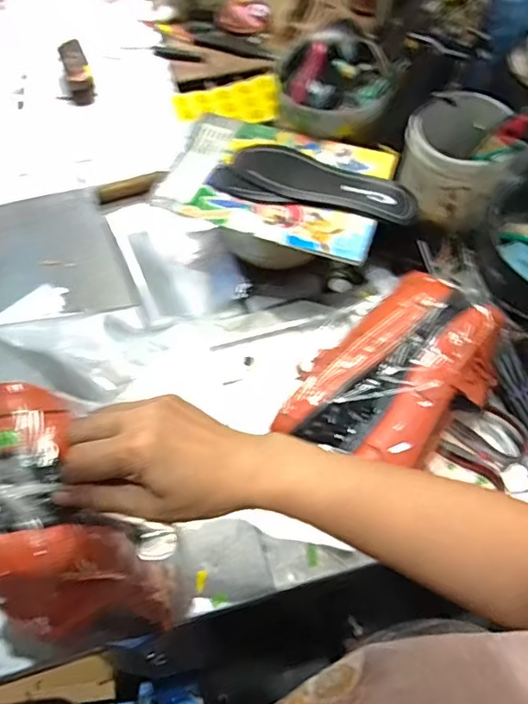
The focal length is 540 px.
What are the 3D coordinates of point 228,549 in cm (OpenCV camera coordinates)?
(-3.5, 19.5, 53.2)

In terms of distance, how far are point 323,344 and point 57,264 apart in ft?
1.160

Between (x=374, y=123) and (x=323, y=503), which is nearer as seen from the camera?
(x=323, y=503)

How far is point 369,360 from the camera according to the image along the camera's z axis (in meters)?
0.512

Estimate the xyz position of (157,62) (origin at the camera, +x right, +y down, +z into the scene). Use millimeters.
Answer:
(-174, -471, 876)

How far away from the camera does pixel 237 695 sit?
3.515 feet

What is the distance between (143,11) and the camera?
0.938 metres

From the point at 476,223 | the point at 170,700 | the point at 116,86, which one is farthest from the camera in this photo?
the point at 170,700

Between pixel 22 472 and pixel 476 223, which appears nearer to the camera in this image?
pixel 22 472

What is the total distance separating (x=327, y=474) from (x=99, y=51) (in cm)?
86.1

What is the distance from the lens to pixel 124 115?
82.6cm

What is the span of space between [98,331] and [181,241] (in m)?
0.163

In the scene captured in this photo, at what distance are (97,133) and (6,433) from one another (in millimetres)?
636

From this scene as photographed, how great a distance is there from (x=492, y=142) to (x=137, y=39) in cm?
62.5

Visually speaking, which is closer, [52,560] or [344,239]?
[52,560]

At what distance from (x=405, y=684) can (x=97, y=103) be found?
0.869m

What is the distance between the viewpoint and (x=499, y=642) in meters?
0.215

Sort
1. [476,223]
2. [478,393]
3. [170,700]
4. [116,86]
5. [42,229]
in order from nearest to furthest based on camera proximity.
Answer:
[478,393] → [476,223] → [42,229] → [116,86] → [170,700]

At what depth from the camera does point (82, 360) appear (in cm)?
59.2

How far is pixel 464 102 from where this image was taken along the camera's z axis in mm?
643

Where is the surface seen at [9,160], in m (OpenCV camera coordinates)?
(-0.373, -0.281, 0.787)

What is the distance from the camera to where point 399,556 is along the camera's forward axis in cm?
30.5

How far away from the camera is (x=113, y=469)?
0.910ft
